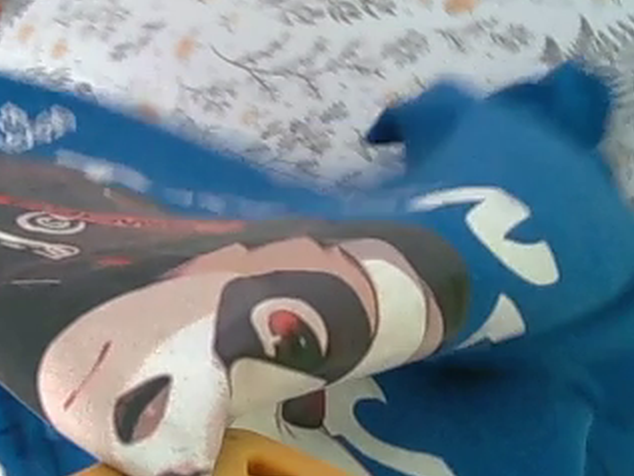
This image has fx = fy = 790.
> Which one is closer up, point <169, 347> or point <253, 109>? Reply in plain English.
Closer: point <169, 347>
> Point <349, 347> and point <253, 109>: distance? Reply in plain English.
I'd say 0.410 metres.
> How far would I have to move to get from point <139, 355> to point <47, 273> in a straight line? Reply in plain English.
Just about 0.023 metres.
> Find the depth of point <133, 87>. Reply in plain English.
The camera is 0.567 metres from point <133, 87>.
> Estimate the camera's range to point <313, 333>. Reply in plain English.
I'd estimate 0.104 metres.
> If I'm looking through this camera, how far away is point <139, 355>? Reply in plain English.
Roughly 0.084 metres.
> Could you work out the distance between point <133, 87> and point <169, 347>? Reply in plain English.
Approximately 0.511 metres.
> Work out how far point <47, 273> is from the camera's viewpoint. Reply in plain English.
Somewhere near 0.099 metres.
